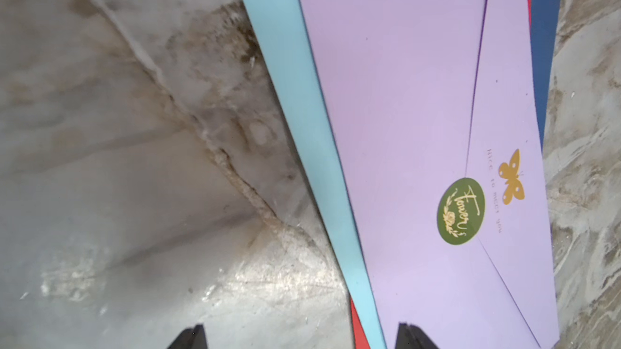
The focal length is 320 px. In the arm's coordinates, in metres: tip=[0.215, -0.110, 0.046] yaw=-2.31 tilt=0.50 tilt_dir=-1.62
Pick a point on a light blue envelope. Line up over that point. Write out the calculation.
Light blue envelope: at (286, 41)
Spot straight below the gripper: (267, 280)
Error right in the picture ≈ 0.008 m
Error up in the picture ≈ 0.087 m
Picture right, in the arm's axes = (cos(yaw), sin(yaw)) = (cos(-2.31), sin(-2.31)) = (-0.674, -0.739)
Picture up, in the arm's axes = (-sin(yaw), cos(yaw)) = (0.739, -0.674)
Move = error right × picture right + error up × picture up = 0.008 × (-0.674, -0.739) + 0.087 × (0.739, -0.674) = (0.059, -0.065) m
Goal = tip + move = (0.215, -0.110) + (0.059, -0.065) = (0.274, -0.175) m
Length of the move = √(0.059² + (-0.065)²) = 0.088 m
Lined up before the move (within 0.02 m)? 0.088 ≥ 0.02, so no
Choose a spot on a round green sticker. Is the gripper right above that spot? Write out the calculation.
Round green sticker: at (461, 212)
Spot straight below the gripper: (267, 280)
Error right in the picture ≈ 0.101 m
Error up in the picture ≈ 0.015 m
Picture right, in the arm's axes = (cos(yaw), sin(yaw)) = (cos(-2.31), sin(-2.31)) = (-0.674, -0.739)
Picture up, in the arm's axes = (-sin(yaw), cos(yaw)) = (0.739, -0.674)
Move = error right × picture right + error up × picture up = 0.101 × (-0.674, -0.739) + 0.015 × (0.739, -0.674) = (-0.057, -0.085) m
Goal = tip + move = (0.215, -0.110) + (-0.057, -0.085) = (0.158, -0.195) m
Length of the move = √((-0.057)² + (-0.085)²) = 0.102 m
Lined up (within 0.02 m)? 0.102 ≥ 0.02, so no
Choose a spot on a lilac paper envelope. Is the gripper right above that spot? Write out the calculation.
Lilac paper envelope: at (418, 89)
Spot straight below the gripper: (267, 280)
Error right in the picture ≈ 0.068 m
Error up in the picture ≈ 0.072 m
Picture right, in the arm's axes = (cos(yaw), sin(yaw)) = (cos(-2.31), sin(-2.31)) = (-0.674, -0.739)
Picture up, in the arm's axes = (-sin(yaw), cos(yaw)) = (0.739, -0.674)
Move = error right × picture right + error up × picture up = 0.068 × (-0.674, -0.739) + 0.072 × (0.739, -0.674) = (0.007, -0.099) m
Goal = tip + move = (0.215, -0.110) + (0.007, -0.099) = (0.222, -0.209) m
Length of the move = √(0.007² + (-0.099)²) = 0.099 m
Lined up (within 0.02 m)? 0.099 ≥ 0.02, so no
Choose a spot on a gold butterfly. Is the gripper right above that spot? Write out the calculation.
Gold butterfly: at (511, 177)
Spot straight below the gripper: (267, 280)
Error right in the picture ≈ 0.134 m
Error up in the picture ≈ 0.030 m
Picture right, in the arm's axes = (cos(yaw), sin(yaw)) = (cos(-2.31), sin(-2.31)) = (-0.674, -0.739)
Picture up, in the arm's axes = (-sin(yaw), cos(yaw)) = (0.739, -0.674)
Move = error right × picture right + error up × picture up = 0.134 × (-0.674, -0.739) + 0.030 × (0.739, -0.674) = (-0.068, -0.119) m
Goal = tip + move = (0.215, -0.110) + (-0.068, -0.119) = (0.147, -0.229) m
Length of the move = √((-0.068)² + (-0.119)²) = 0.137 m
Lined up (within 0.02 m)? 0.137 ≥ 0.02, so no
